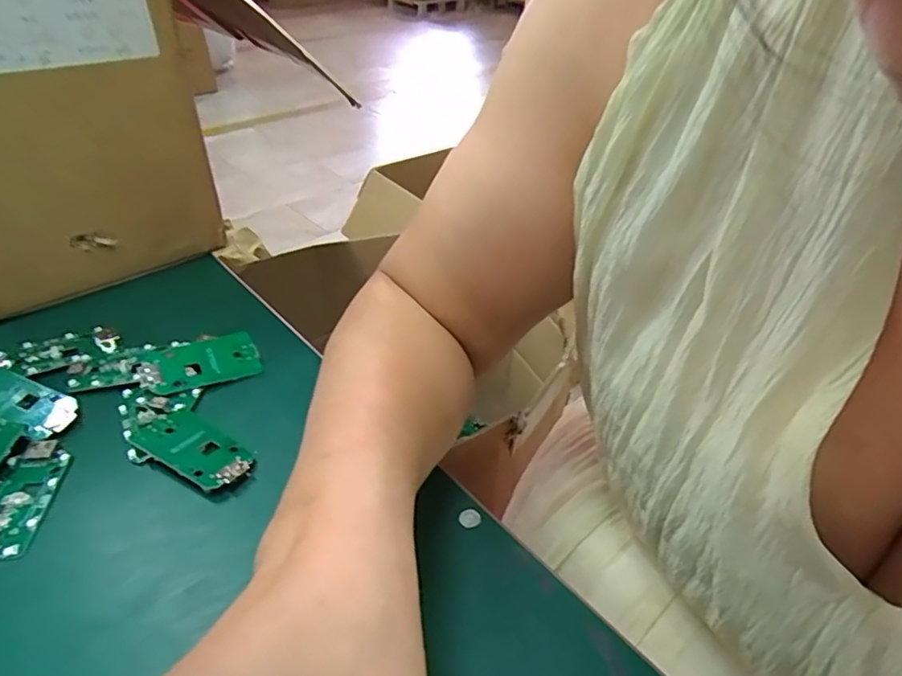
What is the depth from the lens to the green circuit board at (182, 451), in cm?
29.1
